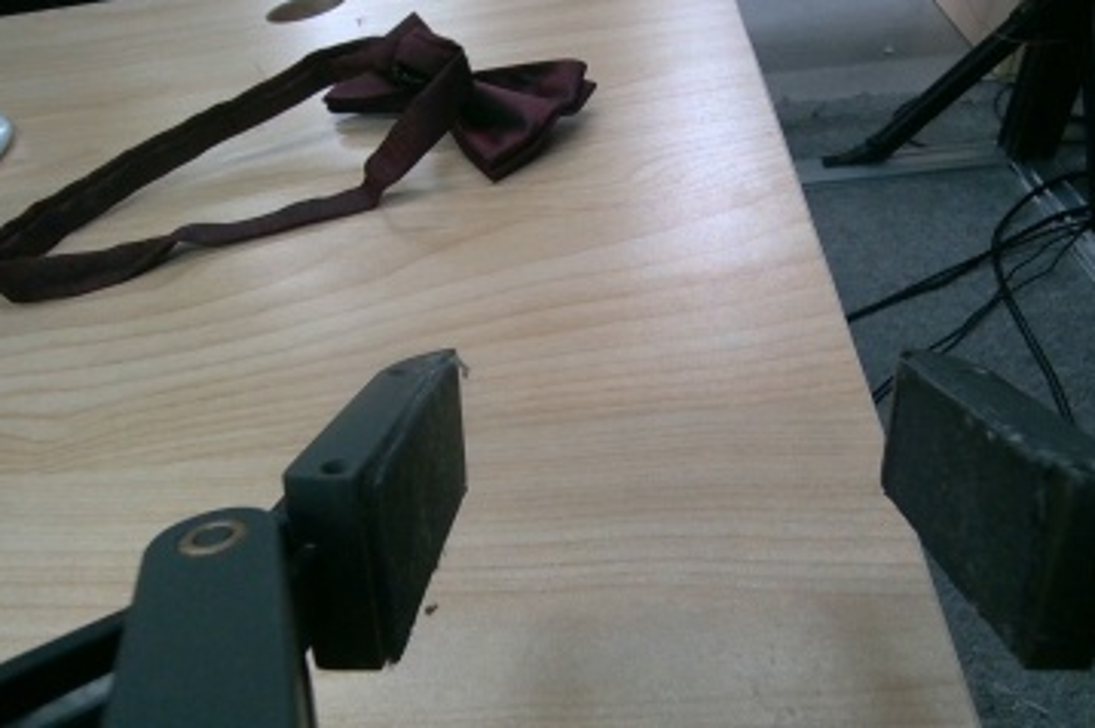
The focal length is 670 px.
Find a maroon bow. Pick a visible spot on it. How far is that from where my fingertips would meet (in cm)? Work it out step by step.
Where the fingertips would meet: at (675, 399), depth ≈ 11.2 cm
Maroon bow: at (402, 74), depth ≈ 25.3 cm
Ahead = object depth − fingertip depth = 25.3 − 11.2 = 14.1 cm
Right of the fingertips ≈ -9.3 cm
Down from the fingertips ≈ -11.6 cm
Straight-line distance = √(ahead² + right² + down²) = √(14.1² + (-9.3)² + (-11.6)²) = 20.5 cm
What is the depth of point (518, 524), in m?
0.140
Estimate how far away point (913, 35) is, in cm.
165.3
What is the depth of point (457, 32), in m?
0.339
